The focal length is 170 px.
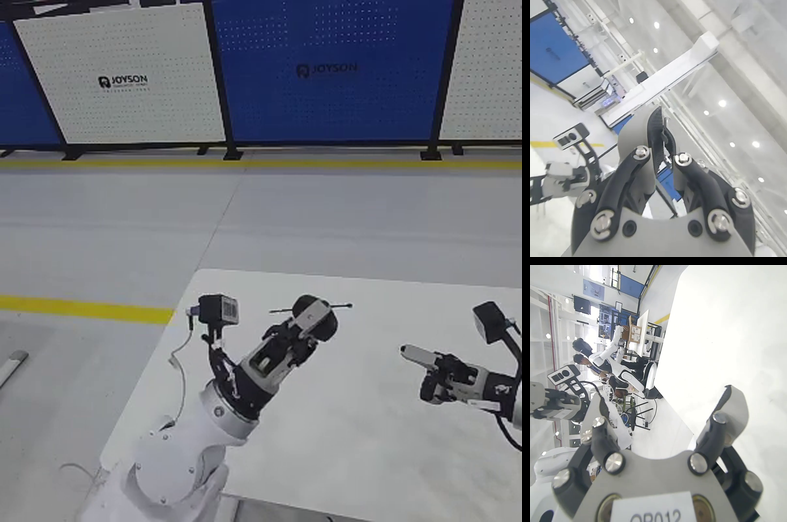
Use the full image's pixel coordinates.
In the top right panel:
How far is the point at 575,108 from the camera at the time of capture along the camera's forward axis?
3540mm

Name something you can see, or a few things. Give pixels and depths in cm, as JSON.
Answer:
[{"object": "ceiling beam", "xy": [754, 63], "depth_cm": 246.4}]

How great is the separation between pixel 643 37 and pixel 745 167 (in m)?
4.679

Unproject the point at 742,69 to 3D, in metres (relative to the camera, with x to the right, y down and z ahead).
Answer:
(1.345, -0.941, 2.446)

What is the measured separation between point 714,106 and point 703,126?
102.2 cm

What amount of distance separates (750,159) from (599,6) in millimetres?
6111

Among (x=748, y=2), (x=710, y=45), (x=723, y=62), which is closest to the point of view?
(x=748, y=2)

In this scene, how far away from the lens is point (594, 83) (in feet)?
12.324

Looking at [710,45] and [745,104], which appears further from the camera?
[745,104]

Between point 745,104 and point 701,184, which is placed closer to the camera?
point 701,184

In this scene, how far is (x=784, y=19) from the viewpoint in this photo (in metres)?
1.787

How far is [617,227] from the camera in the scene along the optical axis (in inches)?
2.58

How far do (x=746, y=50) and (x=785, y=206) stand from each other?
13.094 feet

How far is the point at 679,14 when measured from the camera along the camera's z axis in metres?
3.000

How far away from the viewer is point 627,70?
4.567 m

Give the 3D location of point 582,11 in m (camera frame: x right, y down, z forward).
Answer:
(-2.215, -3.406, 4.340)

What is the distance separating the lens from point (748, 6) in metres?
2.017

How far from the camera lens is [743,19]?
2.179m
